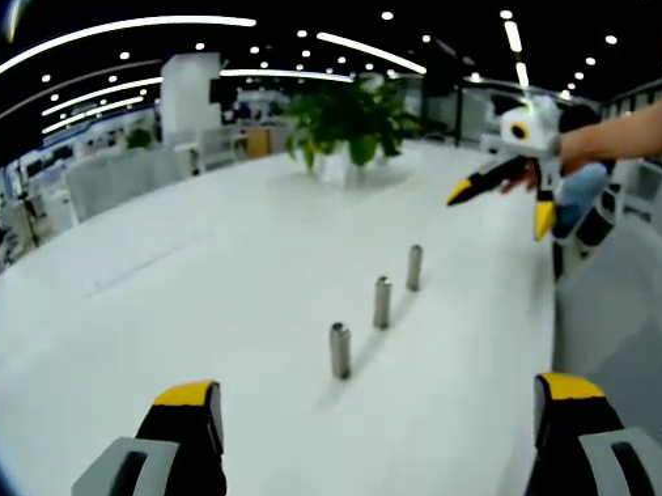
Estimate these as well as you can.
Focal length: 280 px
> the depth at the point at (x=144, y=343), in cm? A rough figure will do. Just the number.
25
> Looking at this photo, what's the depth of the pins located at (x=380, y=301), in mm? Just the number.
258
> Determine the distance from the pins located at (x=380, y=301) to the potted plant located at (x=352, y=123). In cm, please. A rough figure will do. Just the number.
53
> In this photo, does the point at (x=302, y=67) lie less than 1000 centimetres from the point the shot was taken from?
Yes
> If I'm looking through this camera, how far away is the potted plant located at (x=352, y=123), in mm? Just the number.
644
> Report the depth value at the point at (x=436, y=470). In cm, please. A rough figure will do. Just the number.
14
